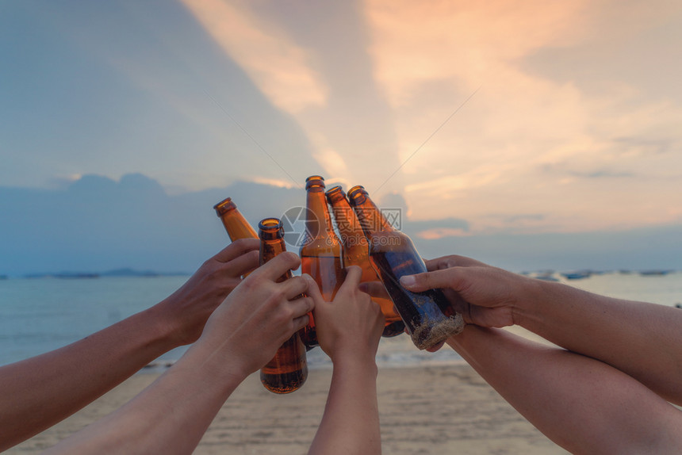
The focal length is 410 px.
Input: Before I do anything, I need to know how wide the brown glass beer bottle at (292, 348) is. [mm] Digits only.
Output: 70
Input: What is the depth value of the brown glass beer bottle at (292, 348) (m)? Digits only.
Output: 0.511
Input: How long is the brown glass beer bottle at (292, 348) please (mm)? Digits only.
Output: 220
